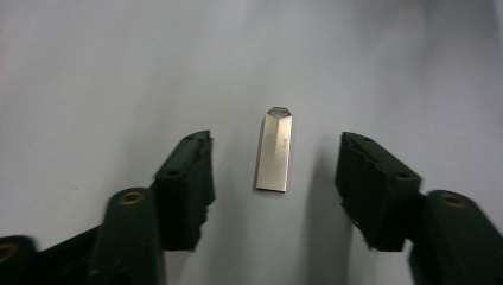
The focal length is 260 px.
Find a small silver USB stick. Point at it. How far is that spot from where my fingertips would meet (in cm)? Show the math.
Where the fingertips would meet: at (273, 159), depth ~ 11.4 cm
Small silver USB stick: at (273, 152), depth ~ 11.4 cm
Forward = object depth - fingertip depth = 11.4 - 11.4 = 0.0 cm
Right of the fingertips ~ 0.0 cm
Down from the fingertips ~ -0.3 cm
Distance = sqrt(forward**2 + right**2 + down**2) = sqrt(0.0**2 + 0.0**2 + (-0.3)**2) = 0.3 cm
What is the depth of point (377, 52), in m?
0.134
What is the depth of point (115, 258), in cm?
4.8
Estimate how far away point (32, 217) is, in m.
0.109
